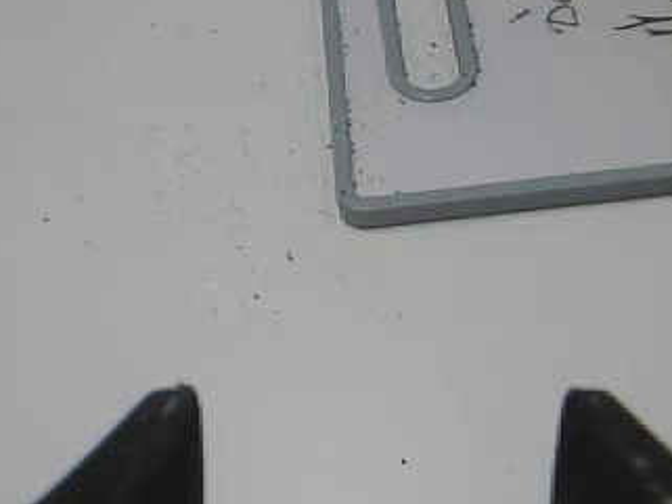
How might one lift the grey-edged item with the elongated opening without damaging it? Hold it through the slot
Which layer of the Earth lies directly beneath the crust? The mantle
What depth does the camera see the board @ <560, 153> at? 42.4 cm
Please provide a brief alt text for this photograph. Gripper above a speckled white surface
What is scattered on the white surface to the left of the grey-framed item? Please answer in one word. Specks
